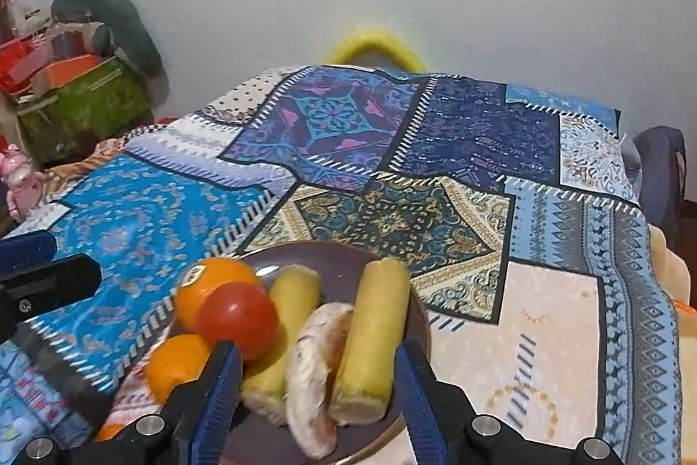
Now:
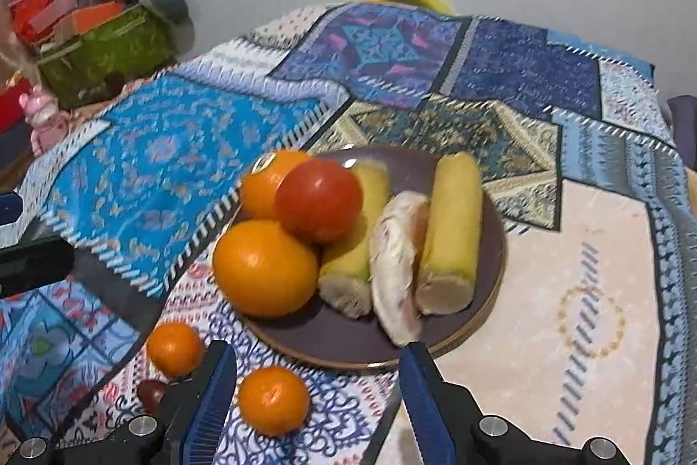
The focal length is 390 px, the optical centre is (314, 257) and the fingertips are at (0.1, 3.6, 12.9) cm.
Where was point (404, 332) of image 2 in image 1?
[316, 447]
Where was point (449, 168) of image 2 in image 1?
[373, 277]
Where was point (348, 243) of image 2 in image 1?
[266, 360]
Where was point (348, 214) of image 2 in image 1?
[262, 337]
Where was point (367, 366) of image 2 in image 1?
out of view
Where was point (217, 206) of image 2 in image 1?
[159, 307]
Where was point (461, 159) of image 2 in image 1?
[386, 265]
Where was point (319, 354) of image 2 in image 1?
[243, 459]
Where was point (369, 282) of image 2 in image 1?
[284, 400]
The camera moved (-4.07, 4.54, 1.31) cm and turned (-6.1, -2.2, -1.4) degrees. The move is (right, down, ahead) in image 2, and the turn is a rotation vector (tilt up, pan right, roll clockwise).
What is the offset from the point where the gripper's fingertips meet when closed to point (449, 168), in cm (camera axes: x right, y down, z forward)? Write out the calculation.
In image 1: (373, 277)
Lens distortion: too large to triangulate
Estimated depth: about 24.3 cm
Right of the camera: about 9.0 cm
Down from the camera: about -5.9 cm
Offset = (right, down, depth) - fingertips = (9.0, -5.9, 24.3) - (0.1, 3.6, 12.9) = (8.9, -9.5, 11.4) cm
Between the fingers? no
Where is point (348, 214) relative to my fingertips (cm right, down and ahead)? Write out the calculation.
In image 1: (262, 337)
Lens distortion: small
With the camera's turn undone = (262, 337) rotated by (6.1, 2.2, 1.4) degrees = (276, 293)
Shift in y = 293 - 214 = 79 px
Pixels from centre = 293 - 257 = 36 px
Depth = (focal length * move down - pixels from centre * move ahead) / shift = (390 * 4.54 - 36 * 1.31) / 79 = (1770.6 - 47.16) / 79 = 1723.44 / 79 = 21.8 cm
Right of the camera = (x - centre x) * depth / focal length = (348 - 314) * 21.8 / 390 = 1.9 cm
Down from the camera = (y - centre y) * depth / focal length = (214 - 257) * 21.8 / 390 = -2.4 cm
Offset = (right, down, depth) - fingertips = (1.9, -2.4, 21.8) - (0.1, 3.6, 12.9) = (1.8, -6.0, 8.9) cm
Between the fingers? no
